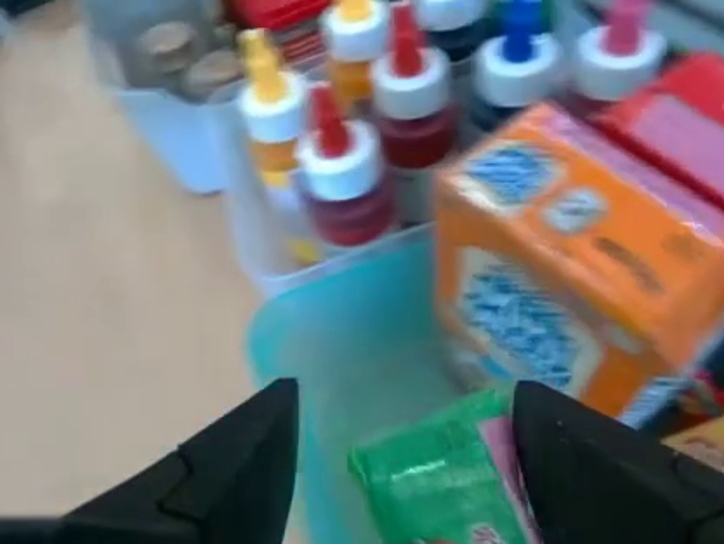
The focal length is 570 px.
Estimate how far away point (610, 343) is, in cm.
13.3
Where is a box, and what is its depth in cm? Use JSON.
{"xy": [598, 270], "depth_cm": 12.5}
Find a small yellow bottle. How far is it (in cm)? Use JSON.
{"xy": [351, 44], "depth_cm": 23.8}
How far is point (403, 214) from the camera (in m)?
0.246
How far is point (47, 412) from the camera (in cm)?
27.6
